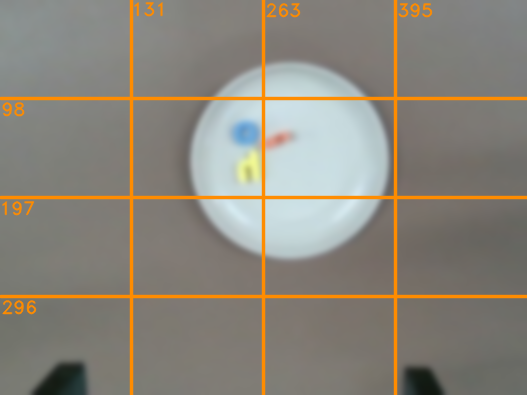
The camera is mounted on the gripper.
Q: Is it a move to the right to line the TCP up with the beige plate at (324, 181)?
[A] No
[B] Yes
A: B
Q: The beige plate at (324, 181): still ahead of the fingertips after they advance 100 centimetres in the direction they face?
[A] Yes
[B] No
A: B
